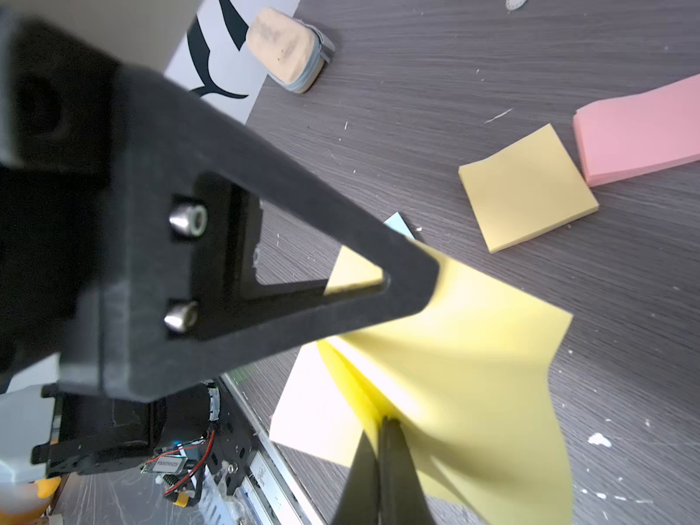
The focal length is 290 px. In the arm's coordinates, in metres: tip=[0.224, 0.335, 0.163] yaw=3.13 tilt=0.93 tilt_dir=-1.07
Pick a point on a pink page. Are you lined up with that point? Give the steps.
Pink page: at (663, 128)
Spot straight below the gripper: (499, 398)
Offset right in the picture ~ 0.120 m
Offset up in the picture ~ 0.156 m
Picture right, in the arm's axes = (cos(yaw), sin(yaw)) = (cos(3.13), sin(3.13)) = (-1.000, 0.012)
Picture up, in the arm's axes = (-sin(yaw), cos(yaw)) = (-0.012, -1.000)
Move = offset right * picture right + offset up * picture up = 0.120 * (-1.000, 0.012) + 0.156 * (-0.012, -1.000) = (-0.122, -0.155) m
New position = tip + move = (0.224, 0.335) + (-0.122, -0.155) = (0.102, 0.180) m
Length of the move = sqrt((-0.122)**2 + (-0.155)**2) = 0.197 m
Lined up (within 0.02 m)? 0.197 >= 0.02, so no
